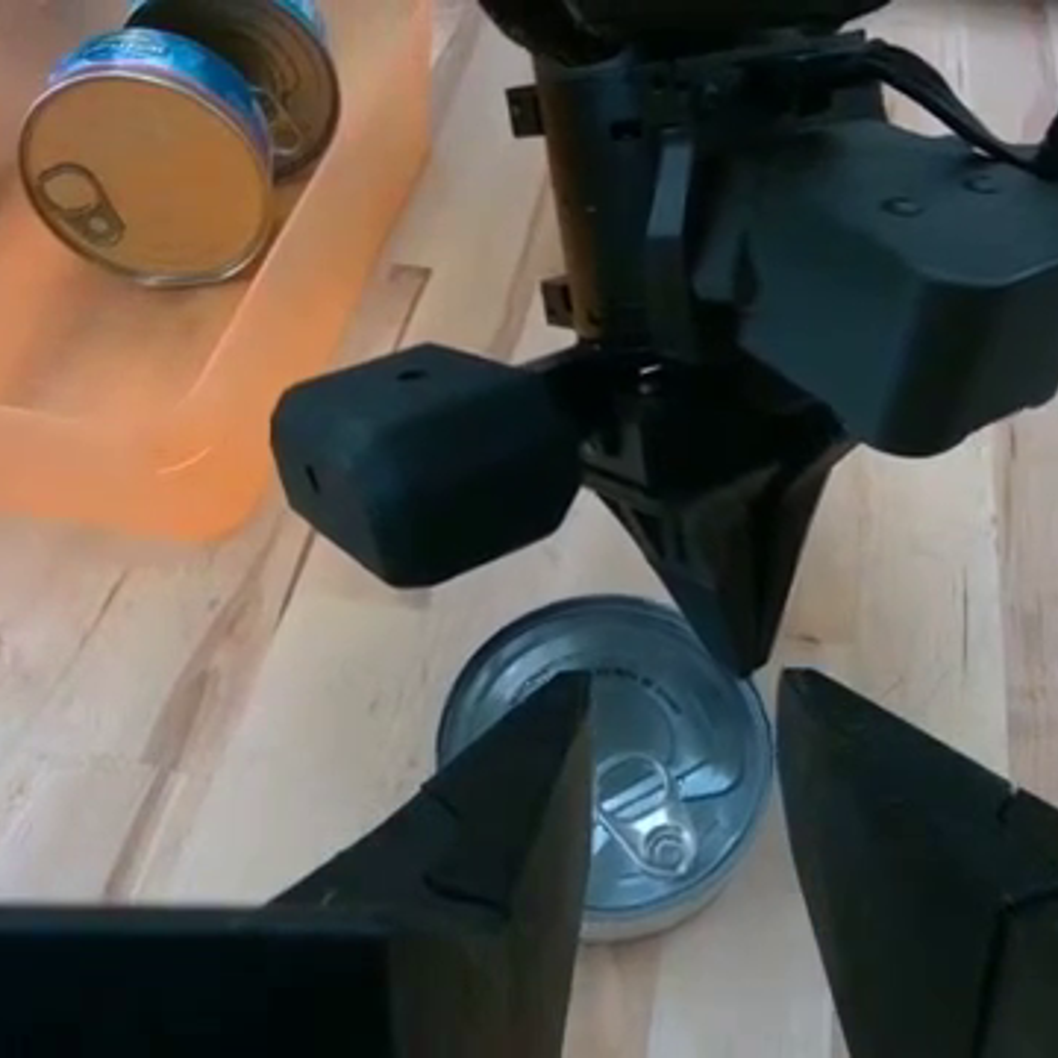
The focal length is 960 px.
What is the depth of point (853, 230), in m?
0.146
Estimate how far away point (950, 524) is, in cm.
31.7
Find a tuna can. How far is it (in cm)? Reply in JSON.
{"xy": [677, 718], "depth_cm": 24.7}
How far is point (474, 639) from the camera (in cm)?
29.1
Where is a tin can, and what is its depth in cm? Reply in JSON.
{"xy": [142, 130], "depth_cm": 33.1}
